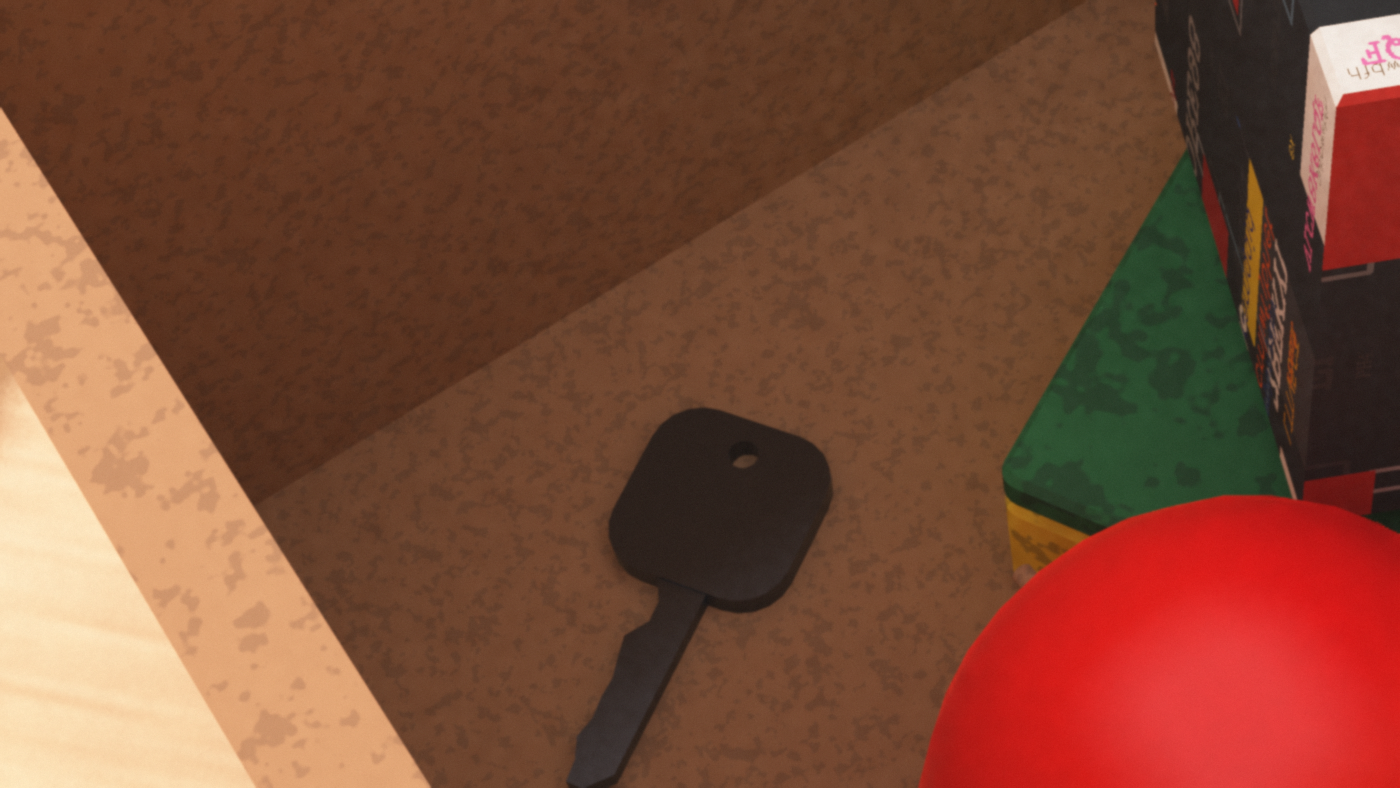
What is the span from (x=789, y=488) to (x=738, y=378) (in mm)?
21

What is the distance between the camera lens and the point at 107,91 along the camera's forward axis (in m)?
0.30

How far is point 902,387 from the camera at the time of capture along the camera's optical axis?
0.37m

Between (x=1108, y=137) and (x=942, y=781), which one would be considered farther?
(x=1108, y=137)

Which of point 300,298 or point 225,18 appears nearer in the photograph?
point 225,18

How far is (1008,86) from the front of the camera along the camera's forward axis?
1.285 feet

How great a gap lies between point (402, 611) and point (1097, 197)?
0.355 ft

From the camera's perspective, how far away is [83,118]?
30.6 centimetres

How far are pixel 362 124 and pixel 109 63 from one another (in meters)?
0.04

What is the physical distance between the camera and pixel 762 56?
36.5 cm

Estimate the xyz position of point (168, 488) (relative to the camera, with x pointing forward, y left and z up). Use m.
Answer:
(0.177, 0.033, -0.006)

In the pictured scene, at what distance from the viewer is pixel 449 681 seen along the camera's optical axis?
35.6 cm

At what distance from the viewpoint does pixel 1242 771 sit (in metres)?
0.26

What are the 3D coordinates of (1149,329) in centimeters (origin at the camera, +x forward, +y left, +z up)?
(33.6, -5.4, 0.8)

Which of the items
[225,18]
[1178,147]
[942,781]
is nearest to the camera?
[942,781]

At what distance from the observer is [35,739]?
364 millimetres

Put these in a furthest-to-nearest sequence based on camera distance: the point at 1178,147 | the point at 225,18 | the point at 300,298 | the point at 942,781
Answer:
1. the point at 1178,147
2. the point at 300,298
3. the point at 225,18
4. the point at 942,781

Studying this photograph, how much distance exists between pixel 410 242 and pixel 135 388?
172 millimetres

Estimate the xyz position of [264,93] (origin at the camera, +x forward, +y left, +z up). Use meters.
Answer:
(0.319, 0.049, 0.034)

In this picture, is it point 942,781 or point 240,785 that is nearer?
point 942,781

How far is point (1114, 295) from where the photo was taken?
1.111 ft

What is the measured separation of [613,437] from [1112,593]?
11.1cm

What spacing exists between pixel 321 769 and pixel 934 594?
0.19 meters
